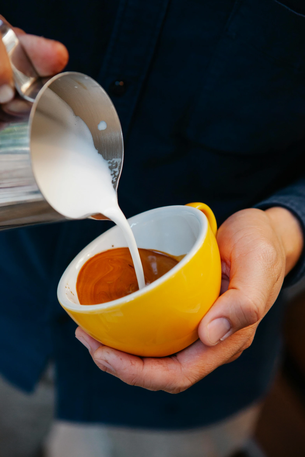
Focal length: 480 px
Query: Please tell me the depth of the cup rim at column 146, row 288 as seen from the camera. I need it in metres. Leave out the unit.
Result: 0.258
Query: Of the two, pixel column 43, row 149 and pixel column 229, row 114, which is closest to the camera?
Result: pixel column 43, row 149
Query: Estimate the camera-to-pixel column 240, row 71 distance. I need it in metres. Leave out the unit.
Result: 0.345
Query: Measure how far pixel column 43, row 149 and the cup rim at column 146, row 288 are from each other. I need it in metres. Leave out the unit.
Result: 0.094
